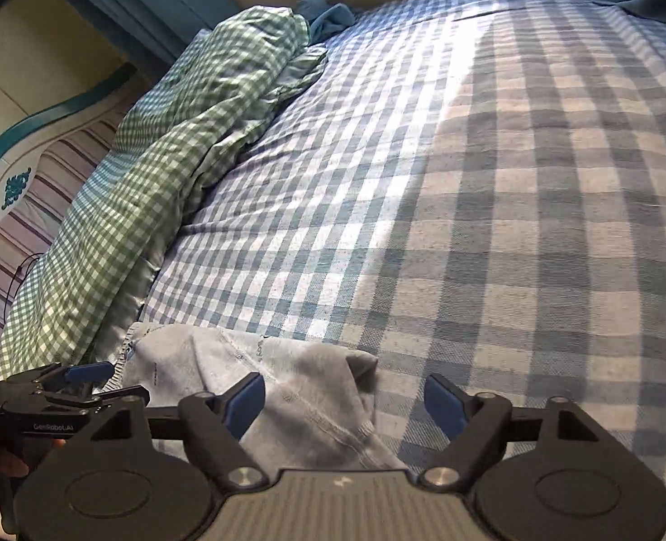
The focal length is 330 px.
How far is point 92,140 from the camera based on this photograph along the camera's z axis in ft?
3.046

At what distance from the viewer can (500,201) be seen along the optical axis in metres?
0.213

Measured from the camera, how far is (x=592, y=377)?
0.126 meters

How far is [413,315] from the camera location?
8.06 inches

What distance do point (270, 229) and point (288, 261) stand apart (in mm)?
67

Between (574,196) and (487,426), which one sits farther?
(574,196)

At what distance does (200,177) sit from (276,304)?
0.990 feet

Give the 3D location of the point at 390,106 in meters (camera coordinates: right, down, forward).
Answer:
(0.066, -0.197, 0.364)

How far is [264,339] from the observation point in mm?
238

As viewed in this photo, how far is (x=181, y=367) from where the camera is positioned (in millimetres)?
276

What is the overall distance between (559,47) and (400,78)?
223 millimetres

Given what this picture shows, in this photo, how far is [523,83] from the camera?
0.885ft

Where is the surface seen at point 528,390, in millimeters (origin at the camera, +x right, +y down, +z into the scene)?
(100, 60, 143)

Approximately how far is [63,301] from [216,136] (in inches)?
14.02

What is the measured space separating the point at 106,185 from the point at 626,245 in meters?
0.850

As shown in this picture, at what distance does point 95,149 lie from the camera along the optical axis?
939 mm

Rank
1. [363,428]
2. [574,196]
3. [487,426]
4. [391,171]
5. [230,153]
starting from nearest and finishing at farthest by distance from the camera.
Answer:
1. [487,426]
2. [363,428]
3. [574,196]
4. [391,171]
5. [230,153]

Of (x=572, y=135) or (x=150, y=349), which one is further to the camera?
(x=150, y=349)

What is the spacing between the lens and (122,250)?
16.15 inches

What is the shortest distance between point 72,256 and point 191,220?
0.277m

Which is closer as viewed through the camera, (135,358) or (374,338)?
(374,338)

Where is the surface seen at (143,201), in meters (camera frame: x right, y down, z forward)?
(-0.274, -0.104, 0.423)

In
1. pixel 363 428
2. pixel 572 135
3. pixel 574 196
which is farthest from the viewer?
pixel 572 135
